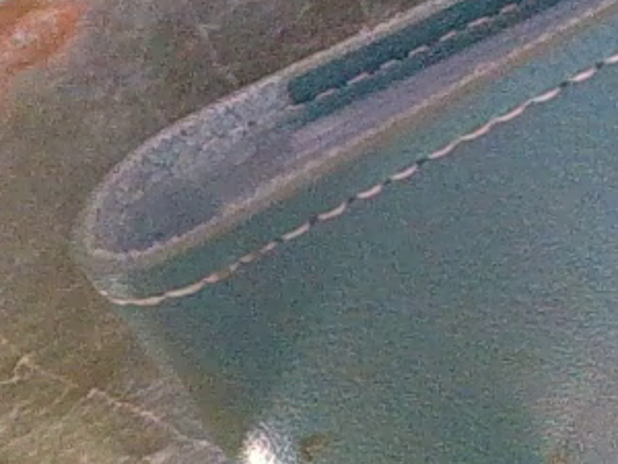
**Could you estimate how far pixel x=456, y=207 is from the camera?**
6.3 cm

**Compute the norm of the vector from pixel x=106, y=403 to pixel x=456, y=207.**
4.7 cm

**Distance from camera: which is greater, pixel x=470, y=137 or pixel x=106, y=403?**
pixel x=106, y=403

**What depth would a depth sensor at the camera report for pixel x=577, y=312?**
7.3 cm

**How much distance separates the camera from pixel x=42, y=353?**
8.4 cm

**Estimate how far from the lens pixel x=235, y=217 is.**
6.0 cm

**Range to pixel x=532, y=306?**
7.1 cm

